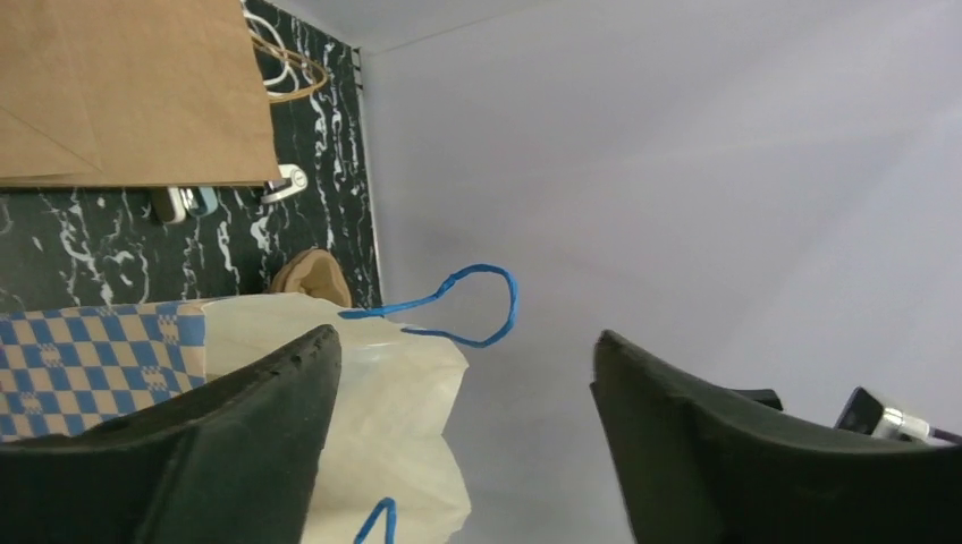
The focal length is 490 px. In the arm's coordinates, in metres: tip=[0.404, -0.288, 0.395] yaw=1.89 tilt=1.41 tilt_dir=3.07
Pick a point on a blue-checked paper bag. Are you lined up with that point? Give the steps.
Blue-checked paper bag: pixel (94, 362)
Spot straight below the gripper: (155, 353)
Offset right in the picture ≈ -0.001 m
Offset up in the picture ≈ -0.003 m
Picture right, in the arm's axes = (cos(yaw), sin(yaw)) = (cos(1.89), sin(1.89)) = (-0.314, 0.949)
Picture up, in the arm's axes = (-sin(yaw), cos(yaw)) = (-0.949, -0.314)
Move = offset right * picture right + offset up * picture up = -0.001 * (-0.314, 0.949) + (-0.003) * (-0.949, -0.314) = (0.003, 0.000) m
New position = tip + move = (0.404, -0.288) + (0.003, 0.000) = (0.407, -0.288) m
Distance to move = sqrt(0.003^2 + 0.000^2) = 0.003 m
Lined up (within 0.02 m)? 0.003 < 0.02, so yes
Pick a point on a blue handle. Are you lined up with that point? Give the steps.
Blue handle: pixel (352, 314)
Spot straight below the gripper: (155, 353)
Offset right in the picture ≈ 0.103 m
Offset up in the picture ≈ 0.033 m
Picture right, in the arm's axes = (cos(yaw), sin(yaw)) = (cos(1.89), sin(1.89)) = (-0.314, 0.949)
Picture up, in the arm's axes = (-sin(yaw), cos(yaw)) = (-0.949, -0.314)
Move = offset right * picture right + offset up * picture up = 0.103 * (-0.314, 0.949) + 0.033 * (-0.949, -0.314) = (-0.064, 0.087) m
New position = tip + move = (0.404, -0.288) + (-0.064, 0.087) = (0.340, -0.201) m
Distance to move = sqrt((-0.064)^2 + 0.087^2) = 0.108 m
Lined up (within 0.02 m)? 0.108 >= 0.02, so no
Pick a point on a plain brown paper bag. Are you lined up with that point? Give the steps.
Plain brown paper bag: pixel (135, 108)
Spot straight below the gripper: (155, 353)
Offset right in the picture ≈ 0.079 m, after correcting for the viewing angle (in raw pixels, the point is left of the landing spot)
Offset up in the picture ≈ 0.216 m
Picture right, in the arm's axes = (cos(yaw), sin(yaw)) = (cos(1.89), sin(1.89)) = (-0.314, 0.949)
Picture up, in the arm's axes = (-sin(yaw), cos(yaw)) = (-0.949, -0.314)
Move = offset right * picture right + offset up * picture up = 0.079 * (-0.314, 0.949) + 0.216 * (-0.949, -0.314) = (-0.230, 0.007) m
New position = tip + move = (0.404, -0.288) + (-0.230, 0.007) = (0.174, -0.281) m
Distance to move = sqrt((-0.230)^2 + 0.007^2) = 0.230 m
Lined up (within 0.02 m)? 0.230 >= 0.02, so no
